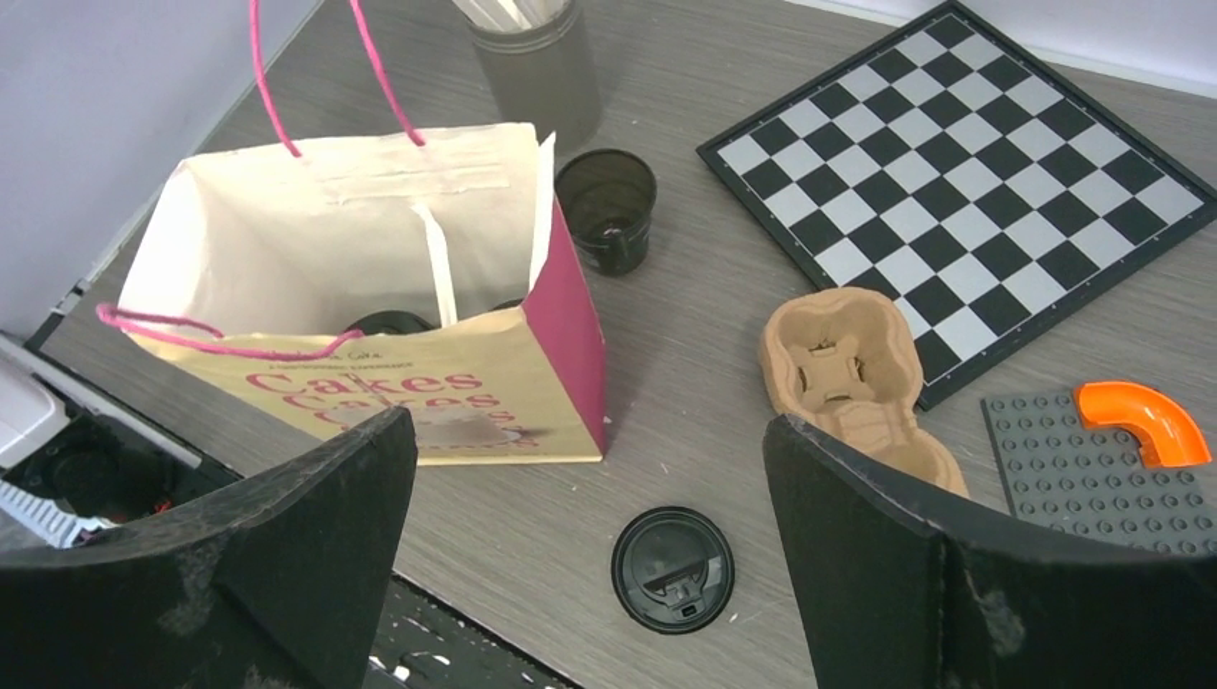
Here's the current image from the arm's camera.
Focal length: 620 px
Q1. I'm curious how wide the lid @ (673, 566) is. Round it.
A1. Just about 0.09 m.

Q2. which one closer to camera, the lid @ (673, 566) or the black-and-white chessboard @ (949, 185)?
A2. The lid, by the look of it.

Q3. What is the direct line distance between the black cup @ (606, 180) and the lid @ (673, 566)? Round it.
A3. Close to 0.33 m.

